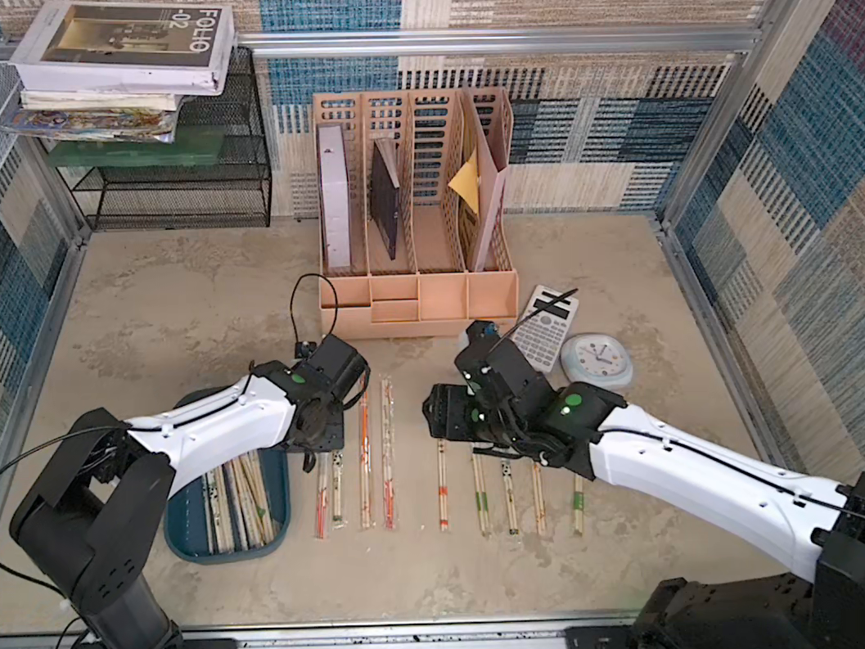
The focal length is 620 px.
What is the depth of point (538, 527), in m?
0.86
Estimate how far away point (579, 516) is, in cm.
87.0
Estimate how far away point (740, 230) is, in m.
1.06
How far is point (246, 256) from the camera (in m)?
1.19
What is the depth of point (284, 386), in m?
0.65
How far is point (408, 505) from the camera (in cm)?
88.0
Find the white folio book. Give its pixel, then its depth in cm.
(165, 49), 84.7 cm
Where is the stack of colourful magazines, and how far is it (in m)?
(53, 116), 0.839 m
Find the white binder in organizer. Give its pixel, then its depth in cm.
(332, 161), 103.9 cm
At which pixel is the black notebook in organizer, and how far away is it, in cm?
(383, 168), 106.9 cm
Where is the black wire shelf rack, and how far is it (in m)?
(236, 193), 1.222 m
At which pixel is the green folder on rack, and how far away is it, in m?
(193, 146), 1.036 m
